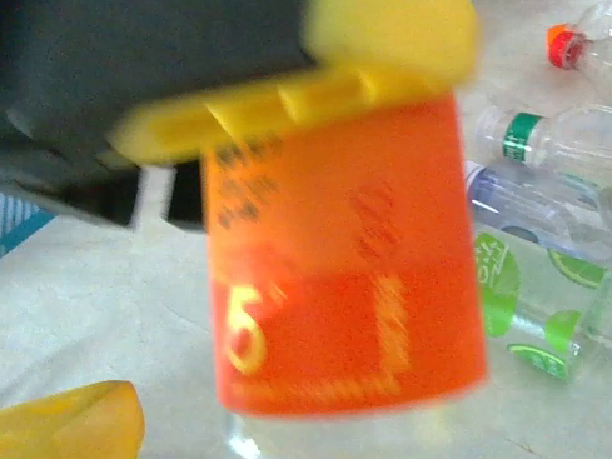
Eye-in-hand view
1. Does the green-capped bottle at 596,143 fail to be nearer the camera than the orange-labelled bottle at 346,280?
Yes
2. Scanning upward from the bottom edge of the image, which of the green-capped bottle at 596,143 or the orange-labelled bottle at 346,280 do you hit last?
The green-capped bottle
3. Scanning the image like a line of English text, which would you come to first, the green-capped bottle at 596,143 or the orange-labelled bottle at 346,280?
The orange-labelled bottle
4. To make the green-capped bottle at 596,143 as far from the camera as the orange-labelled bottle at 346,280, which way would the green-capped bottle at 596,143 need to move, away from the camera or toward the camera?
Toward the camera
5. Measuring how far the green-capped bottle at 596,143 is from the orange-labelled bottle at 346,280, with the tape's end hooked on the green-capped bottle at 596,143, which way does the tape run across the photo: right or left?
Left
